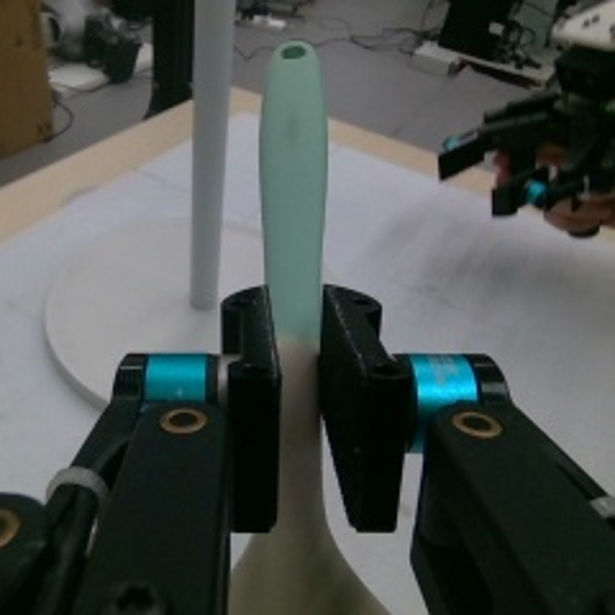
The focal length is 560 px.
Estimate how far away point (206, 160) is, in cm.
30.9
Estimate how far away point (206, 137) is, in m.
0.299
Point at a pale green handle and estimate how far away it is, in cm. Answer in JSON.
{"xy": [295, 111], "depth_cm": 14.0}
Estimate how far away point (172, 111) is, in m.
0.687
